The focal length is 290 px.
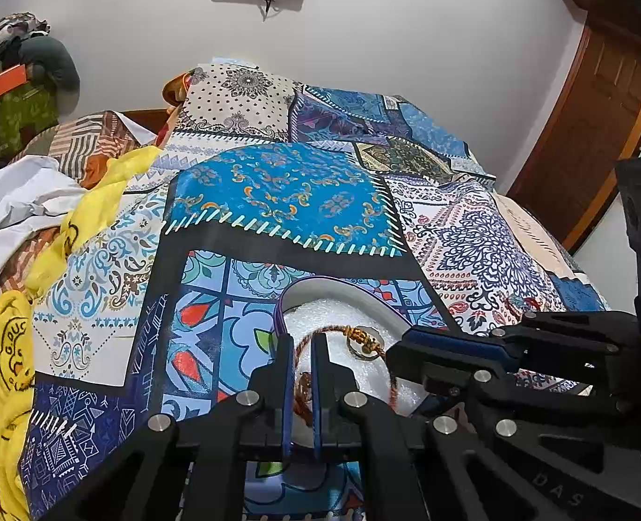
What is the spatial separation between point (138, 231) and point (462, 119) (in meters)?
1.93

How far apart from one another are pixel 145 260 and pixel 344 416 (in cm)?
19.1

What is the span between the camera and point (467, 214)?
0.966ft

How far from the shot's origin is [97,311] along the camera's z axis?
165 millimetres

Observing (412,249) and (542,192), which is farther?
(542,192)

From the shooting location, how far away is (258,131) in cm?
47.6

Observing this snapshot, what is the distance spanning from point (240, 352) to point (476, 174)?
2.195 feet

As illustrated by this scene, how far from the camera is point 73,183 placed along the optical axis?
1.464 ft

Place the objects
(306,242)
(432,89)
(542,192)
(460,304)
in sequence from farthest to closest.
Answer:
(542,192) → (432,89) → (306,242) → (460,304)

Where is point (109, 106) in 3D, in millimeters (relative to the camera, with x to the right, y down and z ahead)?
(-1064, -813, 1020)

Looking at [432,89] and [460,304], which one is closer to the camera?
[460,304]

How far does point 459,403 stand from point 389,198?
0.25m

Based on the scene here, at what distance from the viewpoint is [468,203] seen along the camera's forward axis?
30.8 centimetres

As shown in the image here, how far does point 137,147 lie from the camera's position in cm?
68.4

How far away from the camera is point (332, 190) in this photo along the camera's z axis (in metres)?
0.29

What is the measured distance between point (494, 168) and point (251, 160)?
2229 millimetres

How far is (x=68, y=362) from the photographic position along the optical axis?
0.465ft

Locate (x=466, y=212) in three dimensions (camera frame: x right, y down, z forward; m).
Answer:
(0.168, -0.056, 0.299)

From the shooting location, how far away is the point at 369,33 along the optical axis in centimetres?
108.7

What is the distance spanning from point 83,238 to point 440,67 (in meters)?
1.75

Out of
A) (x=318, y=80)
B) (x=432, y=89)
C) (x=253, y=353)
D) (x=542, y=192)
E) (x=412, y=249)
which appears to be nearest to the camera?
(x=253, y=353)

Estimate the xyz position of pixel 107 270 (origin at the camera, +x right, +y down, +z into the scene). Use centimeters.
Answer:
(-16.4, 0.6, 17.8)
